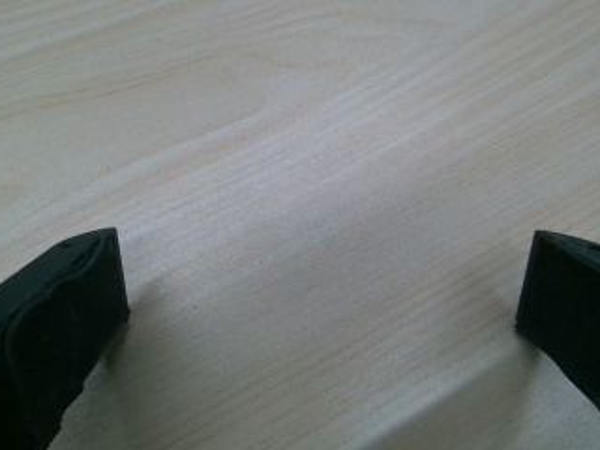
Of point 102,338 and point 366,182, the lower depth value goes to point 102,338.
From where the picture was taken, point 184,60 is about 13.4 centimeters away.
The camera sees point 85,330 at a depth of 7.1 centimeters.
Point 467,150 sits 12.2 centimeters from the camera.
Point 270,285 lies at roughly 10.4 centimeters from the camera.
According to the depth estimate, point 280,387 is 9.4 centimeters from the camera.
